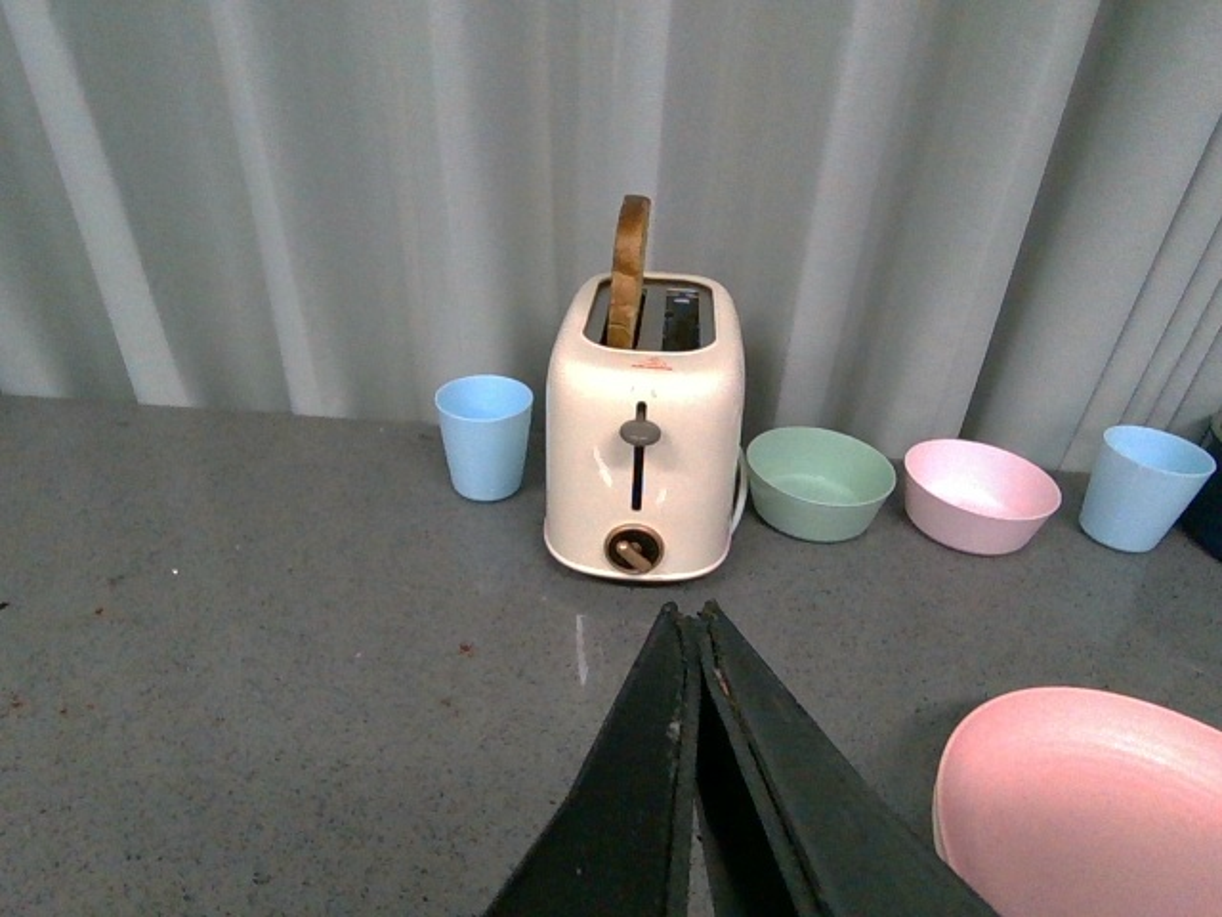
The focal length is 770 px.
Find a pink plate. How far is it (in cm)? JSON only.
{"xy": [1075, 793], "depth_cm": 40.7}
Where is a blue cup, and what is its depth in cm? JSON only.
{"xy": [472, 425], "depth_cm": 59.3}
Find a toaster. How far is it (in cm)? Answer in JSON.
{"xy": [646, 482], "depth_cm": 48.9}
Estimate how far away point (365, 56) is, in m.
0.589
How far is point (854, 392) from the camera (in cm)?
72.6
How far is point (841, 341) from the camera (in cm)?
68.7
